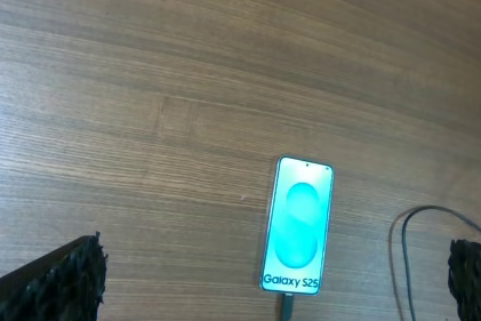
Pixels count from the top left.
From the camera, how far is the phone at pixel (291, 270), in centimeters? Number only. 40.4
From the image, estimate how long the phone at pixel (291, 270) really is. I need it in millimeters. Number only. 146
